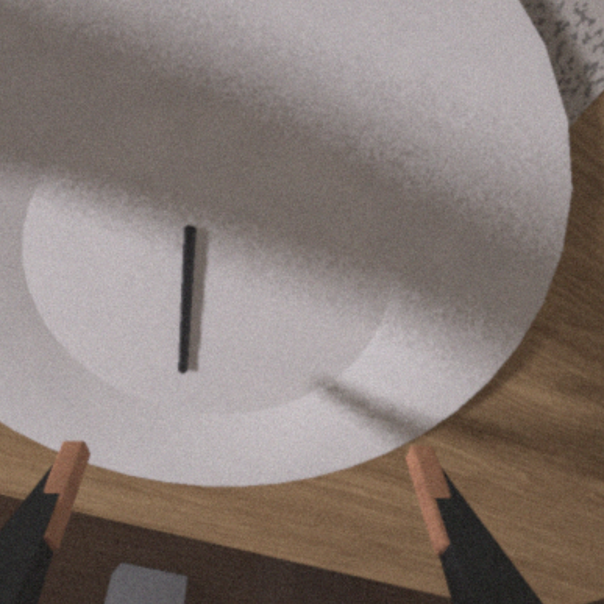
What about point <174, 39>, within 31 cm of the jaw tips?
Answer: Yes.
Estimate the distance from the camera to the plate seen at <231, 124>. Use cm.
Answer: 13.6 cm.
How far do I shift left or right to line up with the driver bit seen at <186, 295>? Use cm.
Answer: 2.7 cm to the left.
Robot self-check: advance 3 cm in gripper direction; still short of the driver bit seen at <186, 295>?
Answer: Yes.
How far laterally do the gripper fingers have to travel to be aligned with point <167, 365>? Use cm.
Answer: 4.1 cm to the left.
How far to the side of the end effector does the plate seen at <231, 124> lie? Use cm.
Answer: 0.6 cm to the left.
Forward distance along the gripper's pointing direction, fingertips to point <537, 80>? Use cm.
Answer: 5.1 cm.
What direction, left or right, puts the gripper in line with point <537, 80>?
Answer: Right.
